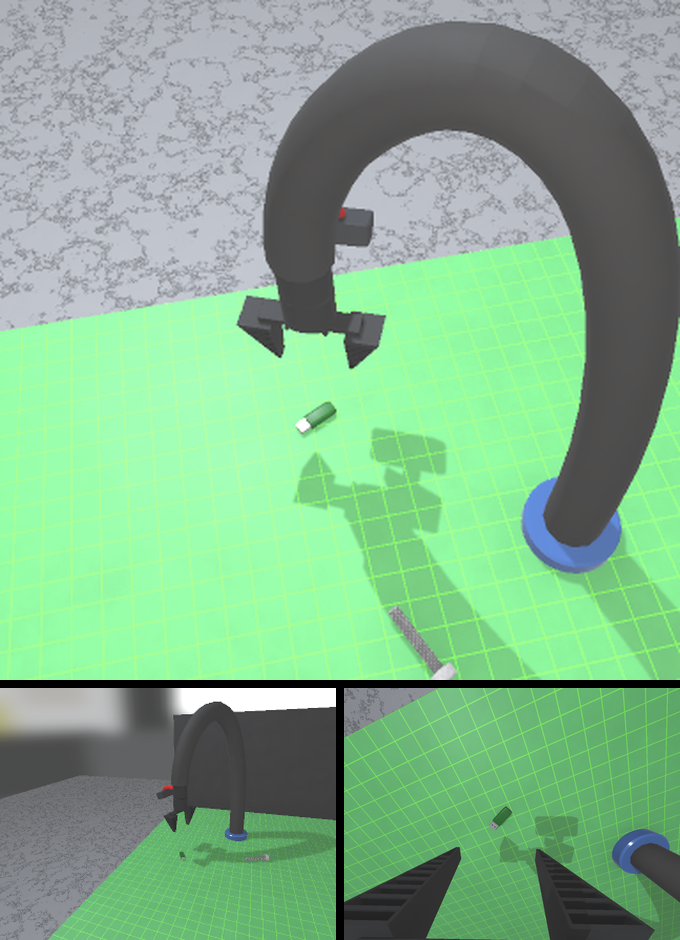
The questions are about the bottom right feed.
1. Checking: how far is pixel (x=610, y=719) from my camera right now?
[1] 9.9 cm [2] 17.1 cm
[2]
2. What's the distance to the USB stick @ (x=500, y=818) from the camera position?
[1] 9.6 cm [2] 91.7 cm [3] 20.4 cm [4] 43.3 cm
[3]
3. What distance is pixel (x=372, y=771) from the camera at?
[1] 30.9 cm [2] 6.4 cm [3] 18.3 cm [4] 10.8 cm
[3]
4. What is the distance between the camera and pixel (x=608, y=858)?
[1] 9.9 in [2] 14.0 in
[1]
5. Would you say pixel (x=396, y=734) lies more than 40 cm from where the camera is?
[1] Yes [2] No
[2]
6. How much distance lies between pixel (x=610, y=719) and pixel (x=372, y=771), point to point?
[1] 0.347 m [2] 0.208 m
[1]
